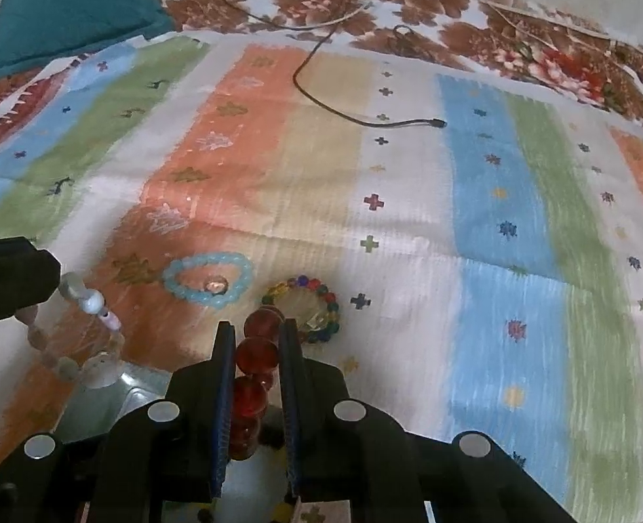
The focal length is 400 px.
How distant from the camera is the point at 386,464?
6.6cm

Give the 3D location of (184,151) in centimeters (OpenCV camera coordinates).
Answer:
(-15.3, -12.4, 42.4)

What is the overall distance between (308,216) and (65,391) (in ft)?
0.851

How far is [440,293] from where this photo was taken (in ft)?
1.078

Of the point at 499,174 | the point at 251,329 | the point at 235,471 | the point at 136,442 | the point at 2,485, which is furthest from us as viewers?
the point at 499,174

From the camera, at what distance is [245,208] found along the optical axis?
14.88 inches

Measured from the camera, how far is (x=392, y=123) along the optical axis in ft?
1.566

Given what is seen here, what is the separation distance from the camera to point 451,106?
20.69 inches

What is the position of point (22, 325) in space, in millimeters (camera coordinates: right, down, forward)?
(-248, 59, 268)

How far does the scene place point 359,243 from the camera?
0.359 meters

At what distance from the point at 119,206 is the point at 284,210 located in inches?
6.53

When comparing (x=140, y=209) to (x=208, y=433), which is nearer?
(x=208, y=433)

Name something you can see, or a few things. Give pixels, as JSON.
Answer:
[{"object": "clear bead bracelet", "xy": [81, 334]}]

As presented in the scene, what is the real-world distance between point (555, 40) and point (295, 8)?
22.53 inches

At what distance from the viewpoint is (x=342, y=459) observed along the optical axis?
0.073m

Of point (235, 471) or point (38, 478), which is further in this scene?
point (235, 471)

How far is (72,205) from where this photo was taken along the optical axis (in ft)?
1.176

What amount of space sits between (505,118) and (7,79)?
2.871 feet
